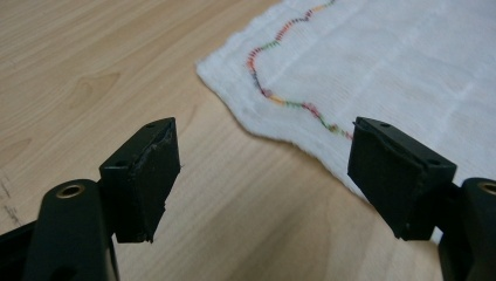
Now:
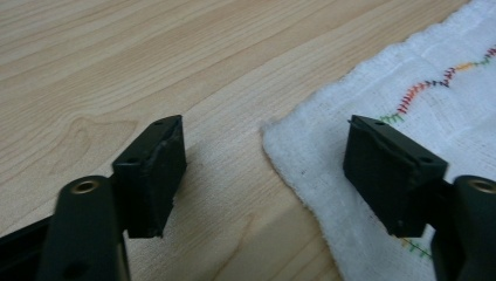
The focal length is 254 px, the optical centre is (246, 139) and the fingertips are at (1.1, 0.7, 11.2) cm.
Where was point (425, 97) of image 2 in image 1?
[293, 29]
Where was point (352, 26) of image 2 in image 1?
out of view
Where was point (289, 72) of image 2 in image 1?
[209, 31]
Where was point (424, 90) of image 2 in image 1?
[292, 25]
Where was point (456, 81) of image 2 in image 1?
[313, 17]
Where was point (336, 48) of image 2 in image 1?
[240, 12]
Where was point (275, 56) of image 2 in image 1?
[200, 25]
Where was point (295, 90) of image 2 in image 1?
[214, 41]
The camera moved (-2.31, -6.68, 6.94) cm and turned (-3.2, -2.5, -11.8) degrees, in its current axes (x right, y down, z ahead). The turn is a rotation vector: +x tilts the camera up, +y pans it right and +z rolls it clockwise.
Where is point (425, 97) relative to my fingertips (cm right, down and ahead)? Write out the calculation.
In image 1: (293, 29)
Lens distortion: small
With the camera's turn undone = (293, 29) rotated by (3.2, 2.5, 11.8) degrees = (330, 24)
Shift in x = 330 - 425 = -95 px
Pixels from centre = 330 - 246 = 84 px
Depth = (focal length * move right - pixels from centre * move ahead) / shift = (254 * (-2.31) - 84 * 6.94) / (-95) = (-586.74 - 582.96) / (-95) = -1169.7 / (-95) = 12.3 cm
Right of the camera = (x - centre x) * depth / focal length = (425 - 246) * 12.3 / 254 = 8.7 cm
Down from the camera = (y - centre y) * depth / focal length = (97 - 139) * 12.3 / 254 = -2.0 cm
Offset = (right, down, depth) - fingertips = (8.7, -2.0, 12.3) - (1.1, 0.7, 11.2) = (7.6, -2.7, 1.1) cm
Between the fingers? no
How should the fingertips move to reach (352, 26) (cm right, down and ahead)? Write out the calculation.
In image 1: out of view, so can't triangulate
Depth: about 13.9 cm
Right of the camera = (x - centre x) * depth / focal length = (352 - 246) * 13.9 / 254 = 5.8 cm
Down from the camera = (y - centre y) * depth / focal length = (26 - 139) * 13.9 / 254 = -6.2 cm
Offset = (right, down, depth) - fingertips = (5.8, -6.2, 13.9) - (1.1, 0.7, 11.2) = (4.7, -6.9, 2.7) cm
Between the fingers? no
